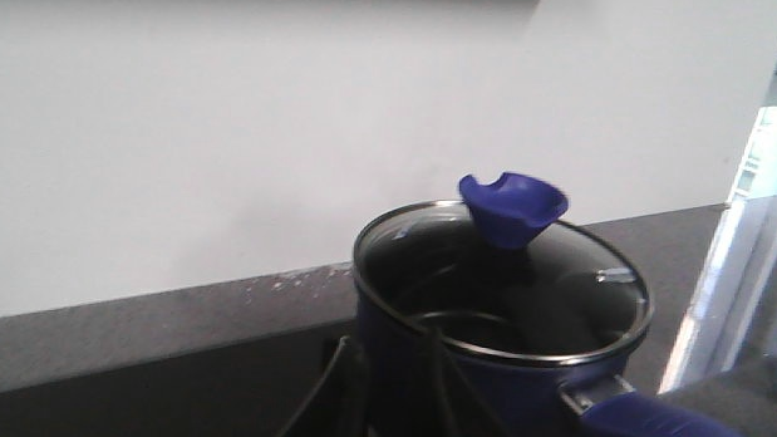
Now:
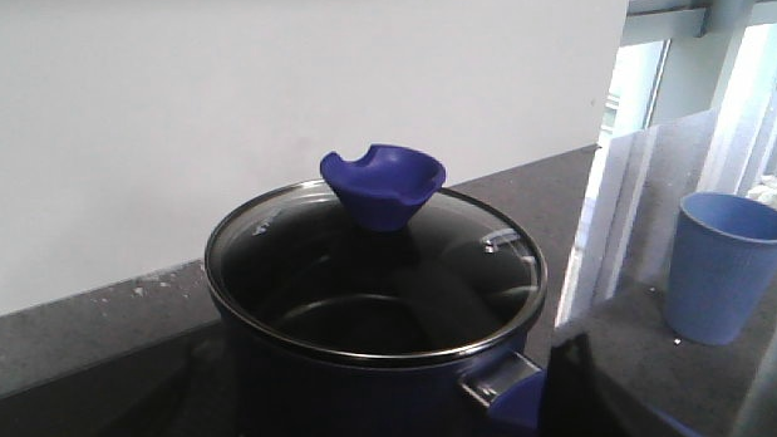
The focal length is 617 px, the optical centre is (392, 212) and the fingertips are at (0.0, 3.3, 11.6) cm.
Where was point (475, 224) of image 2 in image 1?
[590, 257]
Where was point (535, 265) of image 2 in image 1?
[644, 304]
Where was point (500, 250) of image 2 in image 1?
[611, 283]
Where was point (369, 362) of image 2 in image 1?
[483, 356]
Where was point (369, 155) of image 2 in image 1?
[501, 181]
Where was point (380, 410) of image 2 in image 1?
[487, 402]
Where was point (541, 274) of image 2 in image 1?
[648, 310]
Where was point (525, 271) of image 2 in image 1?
[633, 306]
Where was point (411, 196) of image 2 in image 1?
[535, 219]
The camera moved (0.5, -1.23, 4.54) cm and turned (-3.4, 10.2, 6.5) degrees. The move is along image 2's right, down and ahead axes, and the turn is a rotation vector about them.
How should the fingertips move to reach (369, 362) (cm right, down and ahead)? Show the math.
Same point in image 1: (483, 356)
Lens distortion: small
Corrected for the turn = (483, 356) rotated by (3.4, -10.2, -6.5) degrees = (386, 312)
Parallax in y = 312 - 362 = -50 px
Pixels from centre = 312 - 212 = 100 px
Depth = (focal length × move down - pixels from centre × move ahead) / parallax = (617 × (-1.23) - 100 × 4.54) / (-50) = (-758.91 - 454) / (-50) = -1212.91 / (-50) = 24.3 cm
Right of the camera = (x - centre x) × depth / focal length = (369 - 392) × 24.3 / 617 = -0.9 cm
Down from the camera = (y - centre y) × depth / focal length = (362 - 212) × 24.3 / 617 = 5.9 cm
Offset = (right, down, depth) - fingertips = (-0.9, 5.9, 24.3) - (0.0, 3.3, 11.6) = (-0.9, 2.6, 12.7) cm
Between the fingers? no
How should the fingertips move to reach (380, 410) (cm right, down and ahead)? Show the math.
Same point in image 1: (487, 402)
Lens distortion: small
Corrected for the turn = (487, 402) rotated by (3.4, -10.2, -6.5) degrees = (394, 355)
Parallax in y = 355 - 410 = -55 px
Pixels from centre = 355 - 212 = 143 px
Depth = (focal length × move down - pixels from centre × move ahead) / parallax = (617 × (-1.23) - 143 × 4.54) / (-55) = (-758.91 - 649.22) / (-55) = -1408.13 / (-55) = 25.6 cm
Right of the camera = (x - centre x) × depth / focal length = (380 - 392) × 25.6 / 617 = -0.5 cm
Down from the camera = (y - centre y) × depth / focal length = (410 - 212) × 25.6 / 617 = 8.2 cm
Offset = (right, down, depth) - fingertips = (-0.5, 8.2, 25.6) - (0.0, 3.3, 11.6) = (-0.5, 4.9, 14.0) cm
Between the fingers? no
